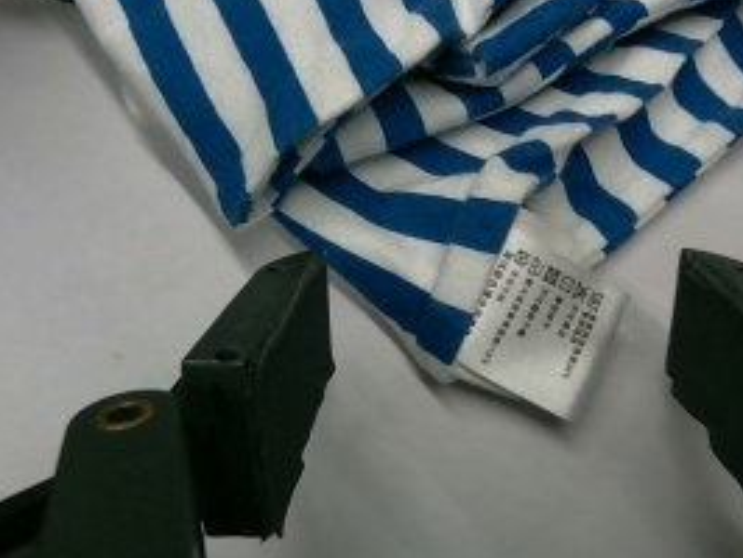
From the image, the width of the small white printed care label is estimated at one inch.
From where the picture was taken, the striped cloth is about five inches away.
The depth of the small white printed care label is five inches.
